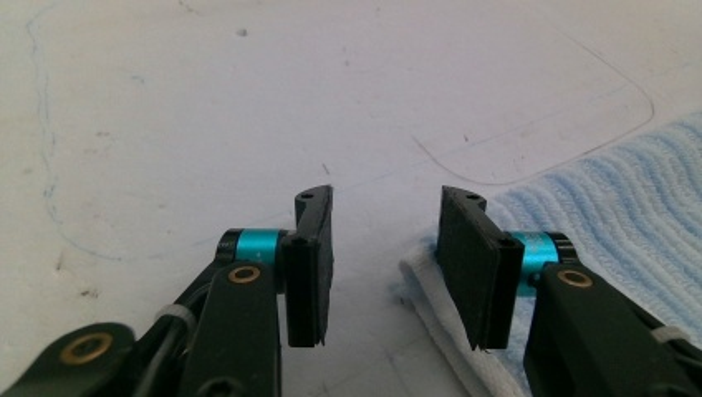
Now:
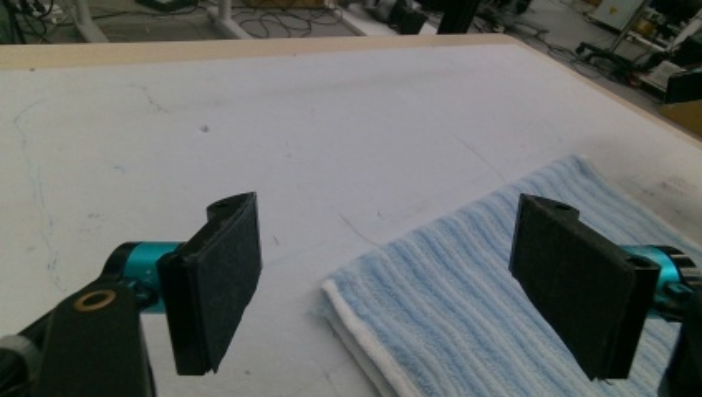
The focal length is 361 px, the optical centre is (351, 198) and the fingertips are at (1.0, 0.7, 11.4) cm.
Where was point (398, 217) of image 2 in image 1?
[493, 143]
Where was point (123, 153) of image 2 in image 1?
[143, 61]
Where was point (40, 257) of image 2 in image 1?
[37, 181]
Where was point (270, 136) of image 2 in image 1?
[323, 40]
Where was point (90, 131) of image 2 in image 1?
[108, 36]
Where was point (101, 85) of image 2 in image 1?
out of view
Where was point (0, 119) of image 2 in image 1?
[11, 24]
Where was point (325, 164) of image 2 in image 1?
[393, 74]
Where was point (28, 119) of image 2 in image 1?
[42, 24]
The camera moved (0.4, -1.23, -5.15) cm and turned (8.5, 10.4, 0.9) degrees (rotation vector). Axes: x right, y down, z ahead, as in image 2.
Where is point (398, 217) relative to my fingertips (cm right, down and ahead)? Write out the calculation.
Match in image 1: (493, 143)
Lens distortion: small
With the camera's turn undone = (493, 143) rotated by (-8.5, -10.4, -0.9) degrees = (420, 197)
Disparity in x = 420 - 398 = 22 px
Pixels from centre = 420 - 351 = 69 px
Depth = (focal length * move right - pixels from centre * move ahead) / disparity = (361 * 0.4 - 69 * (-5.15)) / 22 = (144.4 - (-355.35)) / 22 = 499.75 / 22 = 22.7 cm
Right of the camera = (x - centre x) * depth / focal length = (398 - 351) * 22.7 / 361 = 3.0 cm
Down from the camera = (y - centre y) * depth / focal length = (217 - 198) * 22.7 / 361 = 1.2 cm
Offset = (right, down, depth) - fingertips = (3.0, 1.2, 22.7) - (1.0, 0.7, 11.4) = (2.0, 0.5, 11.3) cm
Between the fingers? no
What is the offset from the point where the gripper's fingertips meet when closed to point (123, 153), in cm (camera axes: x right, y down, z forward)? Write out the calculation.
Match in image 1: (143, 61)
Lens distortion: small
With the camera's turn undone = (143, 61) rotated by (-8.5, -10.4, -0.9) degrees = (55, 110)
Disparity in x = 55 - 123 = -68 px
Pixels from centre = 55 - 351 = -296 px
Depth = (focal length * move right - pixels from centre * move ahead) / disparity = (361 * 0.4 - (-296) * (-5.15)) / (-68) = (144.4 - 1524.4) / (-68) = -1380 / (-68) = 20.3 cm
Right of the camera ~ -13.0 cm
Down from the camera ~ -2.6 cm
Offset = (right, down, depth) - fingertips = (-13.0, -2.6, 20.3) - (1.0, 0.7, 11.4) = (-14.0, -3.3, 8.9) cm
Between the fingers? no
